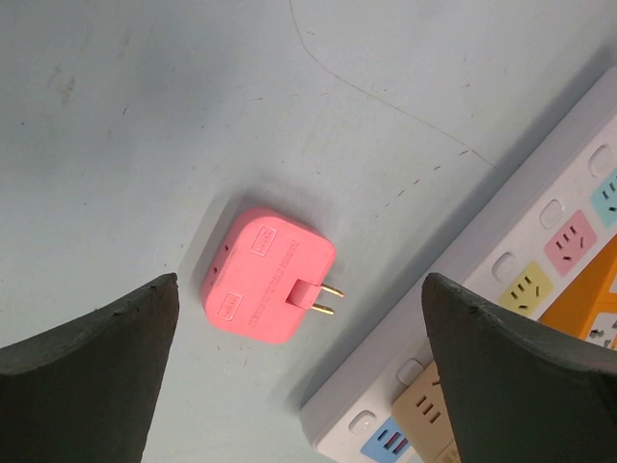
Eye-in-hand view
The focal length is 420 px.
A curtain is lowered over the photo from its top edge. Which of the long white power strip or the pink plug adapter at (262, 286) gets covered first?
the long white power strip
If the arm must grab whichever item is horizontally nearer the right edge of the image, which does it take, the long white power strip or the pink plug adapter?
the long white power strip
Which horizontal direction in the camera image points from the long white power strip toward the pink plug adapter: right or left?
left
